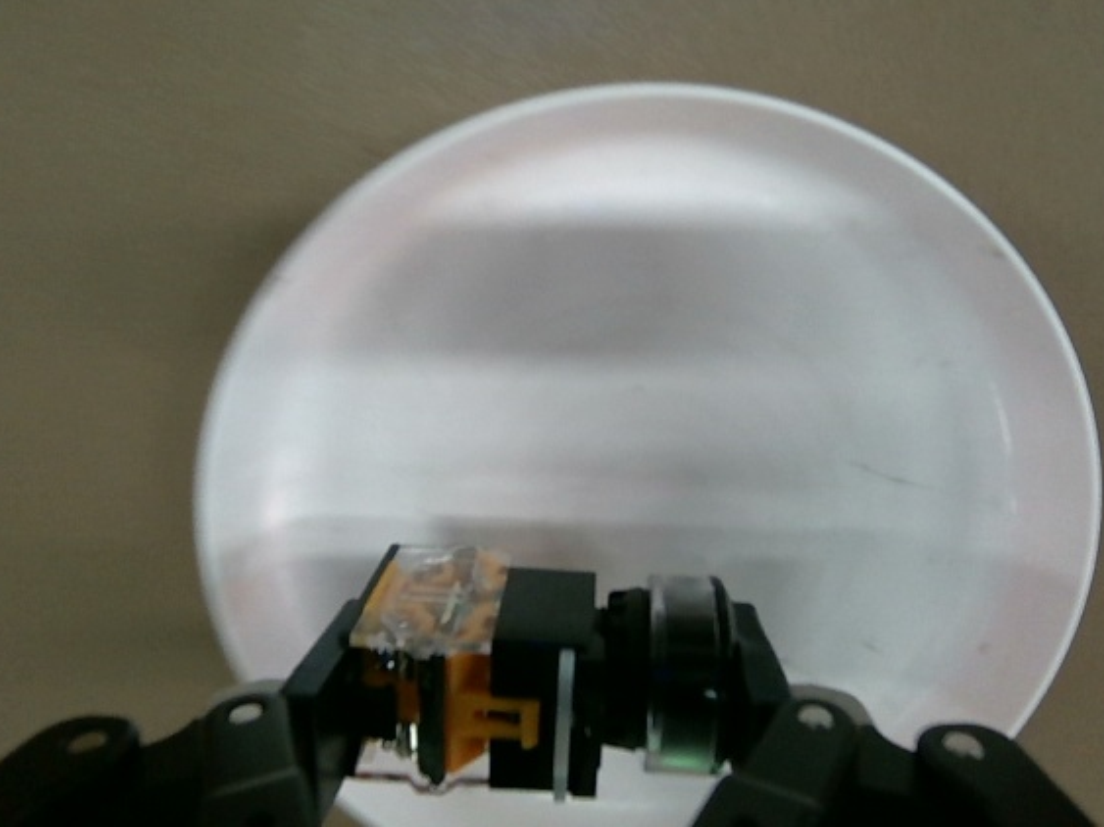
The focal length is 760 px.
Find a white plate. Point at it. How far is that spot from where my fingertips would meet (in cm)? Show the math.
Where the fingertips would meet: pixel (554, 635), depth ≈ 16.4 cm
White plate: pixel (624, 332), depth ≈ 16.3 cm
Ahead = object depth - fingertip depth = 16.3 - 16.4 = -0.1 cm
Right of the fingertips ≈ 1.5 cm
Down from the fingertips ≈ -6.6 cm
Straight-line distance = √(ahead² + right² + down²) = √((-0.1)² + 1.5² + (-6.6)²) = 6.8 cm
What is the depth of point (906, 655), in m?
0.179
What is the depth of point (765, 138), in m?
0.143
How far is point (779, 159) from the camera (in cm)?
14.8
